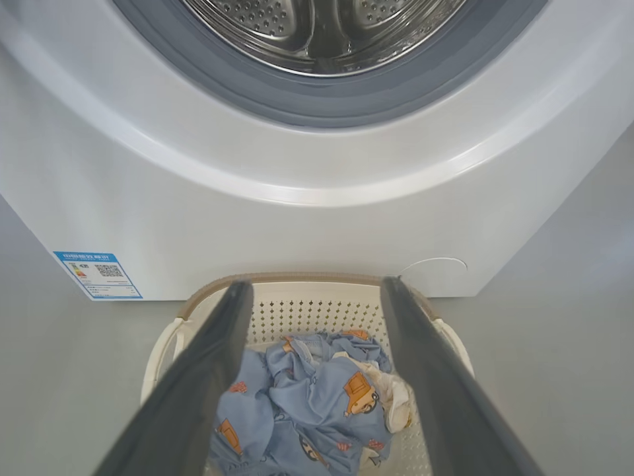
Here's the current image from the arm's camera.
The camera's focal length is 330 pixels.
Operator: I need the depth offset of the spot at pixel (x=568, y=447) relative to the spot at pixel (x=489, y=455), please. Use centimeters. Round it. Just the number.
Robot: 35
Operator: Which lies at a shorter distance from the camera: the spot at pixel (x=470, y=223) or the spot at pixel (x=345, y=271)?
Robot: spot at pixel (x=470, y=223)
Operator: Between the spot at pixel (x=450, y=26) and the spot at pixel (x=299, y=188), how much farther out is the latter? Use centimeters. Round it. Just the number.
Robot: 9
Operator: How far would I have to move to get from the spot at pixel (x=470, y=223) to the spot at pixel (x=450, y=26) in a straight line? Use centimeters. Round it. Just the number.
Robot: 21
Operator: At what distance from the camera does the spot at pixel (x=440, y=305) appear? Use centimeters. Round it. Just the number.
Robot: 52
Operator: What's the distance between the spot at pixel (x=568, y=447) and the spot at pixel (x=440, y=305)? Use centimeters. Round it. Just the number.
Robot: 24
